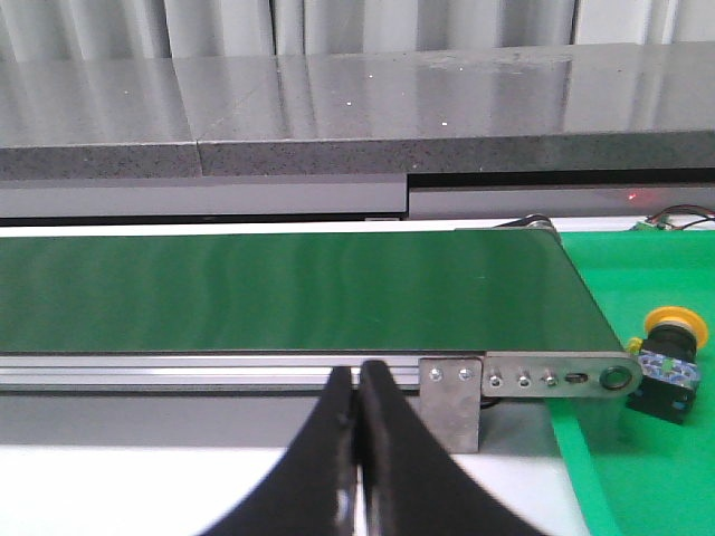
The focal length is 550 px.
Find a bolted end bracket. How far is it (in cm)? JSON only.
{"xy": [450, 380], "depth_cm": 30.1}
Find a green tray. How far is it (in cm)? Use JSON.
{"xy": [641, 469], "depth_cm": 30.7}
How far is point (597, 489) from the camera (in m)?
0.26
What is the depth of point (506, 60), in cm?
95.6
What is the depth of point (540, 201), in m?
0.60
